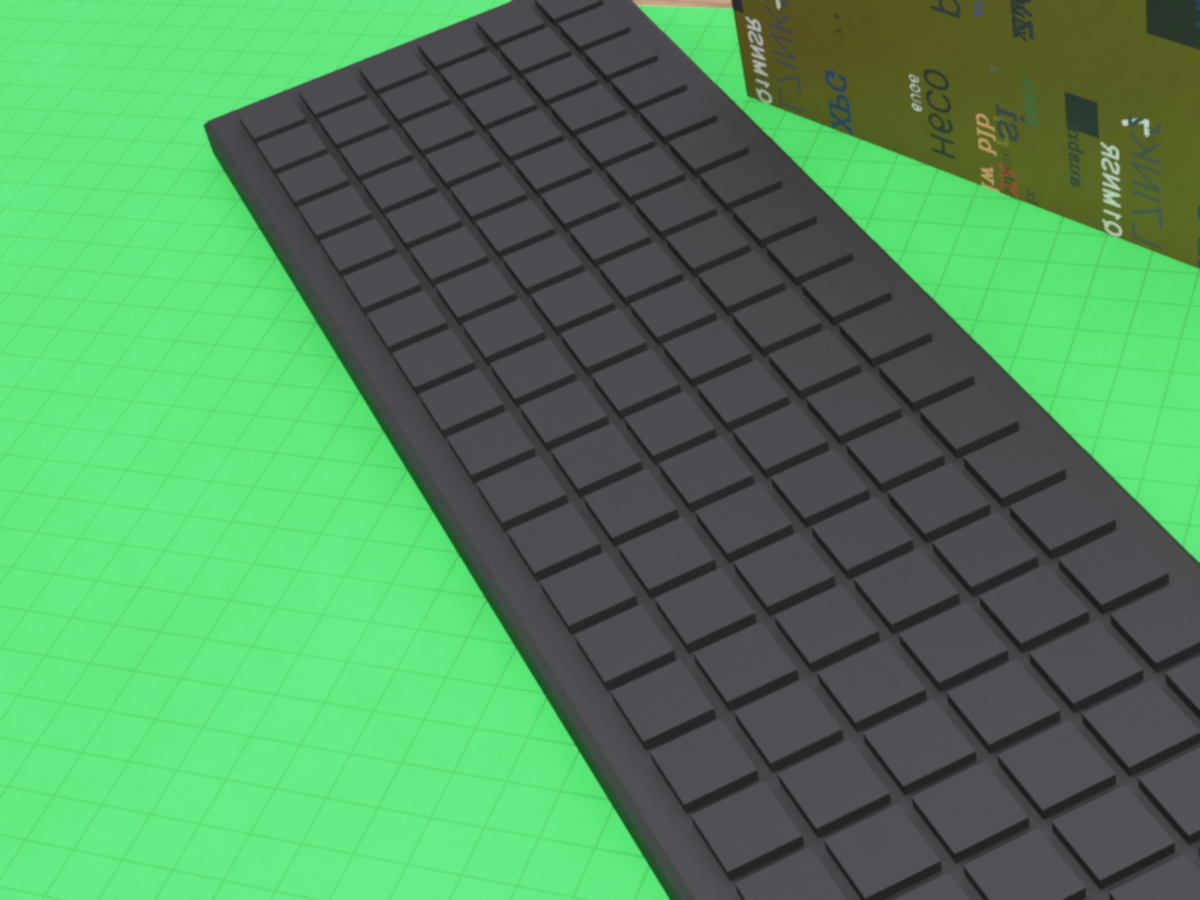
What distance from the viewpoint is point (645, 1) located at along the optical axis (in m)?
2.012

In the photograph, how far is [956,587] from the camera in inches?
18.82

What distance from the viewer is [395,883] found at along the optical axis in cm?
46.5

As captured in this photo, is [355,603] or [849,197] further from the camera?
[849,197]

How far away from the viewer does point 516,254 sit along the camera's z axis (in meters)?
0.588

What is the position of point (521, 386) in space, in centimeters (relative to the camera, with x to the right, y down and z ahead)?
(-1.9, -1.5, 54.8)

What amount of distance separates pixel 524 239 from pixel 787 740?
18.8 cm

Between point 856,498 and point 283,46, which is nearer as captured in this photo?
point 856,498

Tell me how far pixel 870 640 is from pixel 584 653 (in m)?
0.060

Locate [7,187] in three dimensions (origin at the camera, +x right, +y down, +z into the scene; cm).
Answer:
(-17.8, -7.9, 68.9)

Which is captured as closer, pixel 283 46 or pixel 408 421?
pixel 408 421

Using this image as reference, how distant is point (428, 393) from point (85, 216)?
169mm

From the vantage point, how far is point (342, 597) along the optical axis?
53.0 cm

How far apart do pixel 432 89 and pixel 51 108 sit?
0.140 meters

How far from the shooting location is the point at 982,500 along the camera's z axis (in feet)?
1.612

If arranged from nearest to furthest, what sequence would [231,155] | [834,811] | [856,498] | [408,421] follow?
[834,811], [856,498], [408,421], [231,155]

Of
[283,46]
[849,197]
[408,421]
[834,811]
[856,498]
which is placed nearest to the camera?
[834,811]

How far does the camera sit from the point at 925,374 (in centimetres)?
52.5

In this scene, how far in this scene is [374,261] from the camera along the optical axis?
60.0 centimetres

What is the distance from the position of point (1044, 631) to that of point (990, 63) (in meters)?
0.173

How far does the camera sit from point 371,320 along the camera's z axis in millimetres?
578

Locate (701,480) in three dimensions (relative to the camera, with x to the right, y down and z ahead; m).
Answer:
(0.023, 0.007, 0.512)
